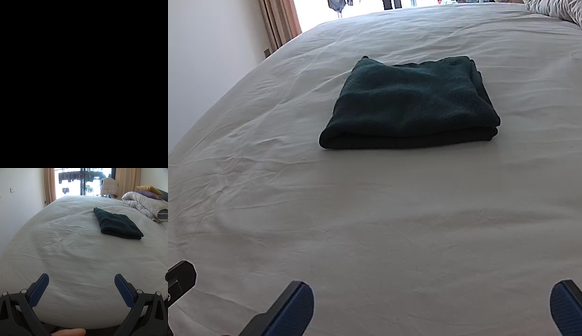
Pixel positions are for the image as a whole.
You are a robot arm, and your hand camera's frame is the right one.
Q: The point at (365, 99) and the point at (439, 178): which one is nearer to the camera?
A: point at (439, 178)
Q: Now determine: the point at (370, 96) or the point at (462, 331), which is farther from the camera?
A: point at (370, 96)
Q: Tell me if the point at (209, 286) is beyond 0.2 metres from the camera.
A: yes
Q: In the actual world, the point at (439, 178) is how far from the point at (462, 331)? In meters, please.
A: 0.168
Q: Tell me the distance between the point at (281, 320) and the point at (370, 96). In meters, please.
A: 0.354
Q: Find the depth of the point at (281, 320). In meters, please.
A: 0.084
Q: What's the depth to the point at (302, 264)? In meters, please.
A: 0.255
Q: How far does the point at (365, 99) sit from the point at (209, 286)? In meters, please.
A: 0.309
